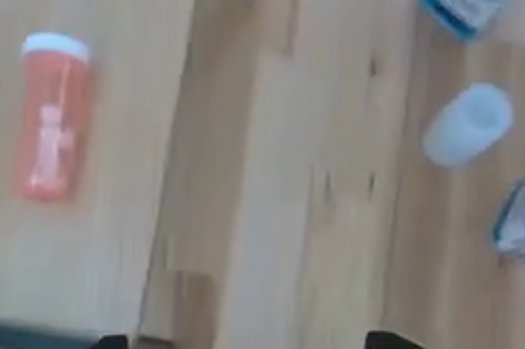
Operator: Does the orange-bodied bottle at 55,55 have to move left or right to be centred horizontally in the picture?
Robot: right
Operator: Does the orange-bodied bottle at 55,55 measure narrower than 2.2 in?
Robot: yep
